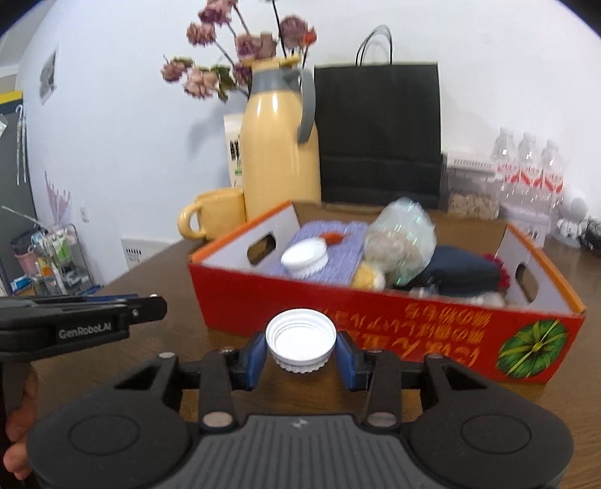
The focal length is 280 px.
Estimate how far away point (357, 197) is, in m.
0.53
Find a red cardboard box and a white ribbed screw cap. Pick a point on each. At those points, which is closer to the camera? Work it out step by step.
Red cardboard box: at (379, 321), depth ~ 17.9 cm
White ribbed screw cap: at (301, 345), depth ~ 13.6 cm
Comparison: 13.6 < 17.9
Closer to the camera: white ribbed screw cap
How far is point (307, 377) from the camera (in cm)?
19.8
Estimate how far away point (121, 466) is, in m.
0.03
